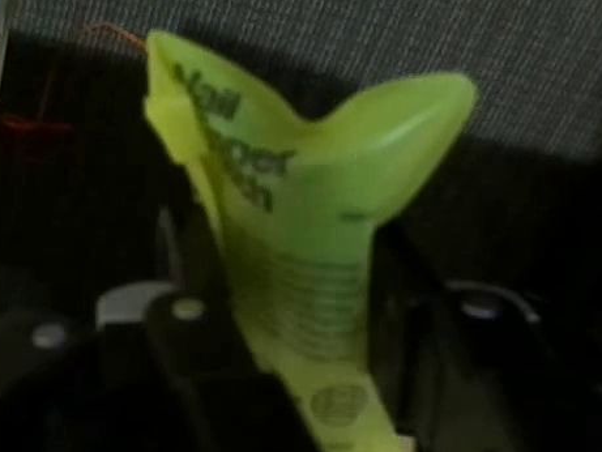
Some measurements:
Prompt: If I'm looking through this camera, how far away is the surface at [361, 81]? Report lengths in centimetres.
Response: 105cm.

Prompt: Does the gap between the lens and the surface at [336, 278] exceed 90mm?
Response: Yes.

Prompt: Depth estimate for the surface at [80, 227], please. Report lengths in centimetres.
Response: 108cm.

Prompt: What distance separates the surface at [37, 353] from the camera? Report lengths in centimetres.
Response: 11cm.

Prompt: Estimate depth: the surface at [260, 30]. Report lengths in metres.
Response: 0.99m.

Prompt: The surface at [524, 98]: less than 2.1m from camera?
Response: Yes.

